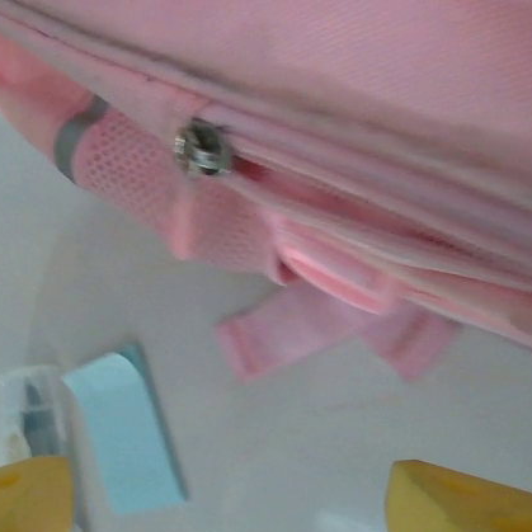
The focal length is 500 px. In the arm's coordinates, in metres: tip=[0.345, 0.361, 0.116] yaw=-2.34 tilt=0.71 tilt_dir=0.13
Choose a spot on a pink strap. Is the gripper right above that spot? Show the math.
Pink strap: pixel (300, 320)
Spot straight below the gripper: (383, 391)
Gap right in the image ≈ -0.032 m
Gap up in the image ≈ 0.023 m
Image right, in the arm's axes = (cos(yaw), sin(yaw)) = (cos(-2.34), sin(-2.34)) = (-0.696, -0.718)
Image up, in the arm's axes = (-sin(yaw), cos(yaw)) = (0.718, -0.696)
Move = gap right × image right + gap up × image up = -0.032 × (-0.696, -0.718) + 0.023 × (0.718, -0.696) = (0.039, 0.007) m
Goal = tip + move = (0.345, 0.361) + (0.039, 0.007) = (0.384, 0.368) m
Length of the move = √(0.039² + 0.007²) = 0.040 m
Lined up (within 0.02 m)? 0.040 ≥ 0.02, so no
